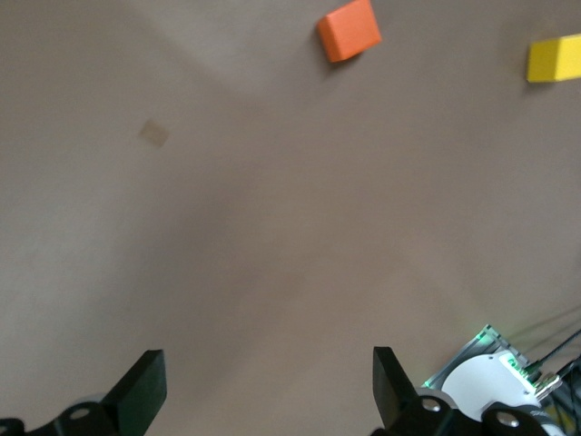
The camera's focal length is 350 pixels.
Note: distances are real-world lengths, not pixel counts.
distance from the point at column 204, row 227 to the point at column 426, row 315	16.0 inches
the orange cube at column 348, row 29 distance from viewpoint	15.1 inches
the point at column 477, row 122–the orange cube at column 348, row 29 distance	9.7 inches
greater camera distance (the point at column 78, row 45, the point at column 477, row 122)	The point at column 477, row 122
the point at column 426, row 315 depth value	24.0 inches
